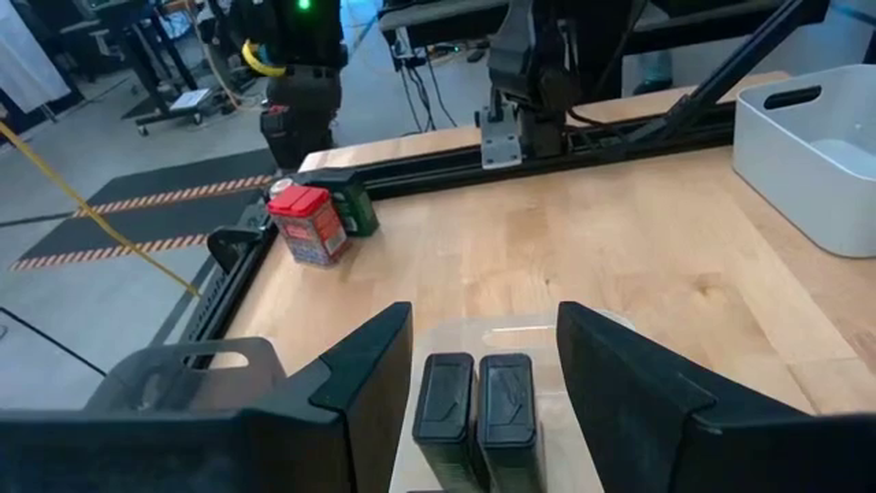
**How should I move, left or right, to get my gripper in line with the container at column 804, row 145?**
Right

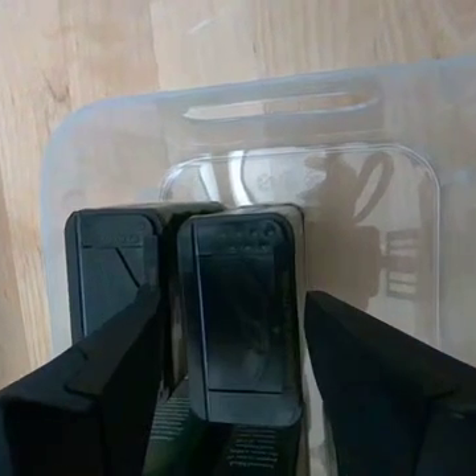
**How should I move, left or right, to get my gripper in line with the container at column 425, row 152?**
Right

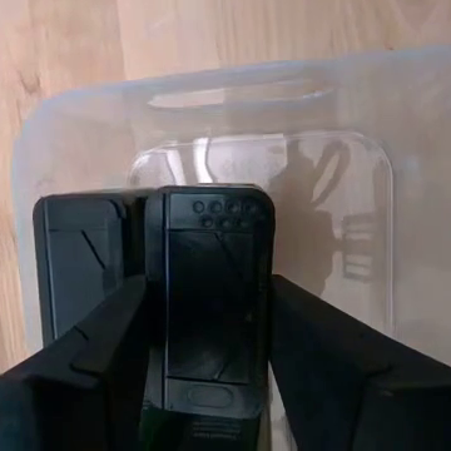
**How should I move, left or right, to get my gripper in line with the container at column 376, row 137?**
Right

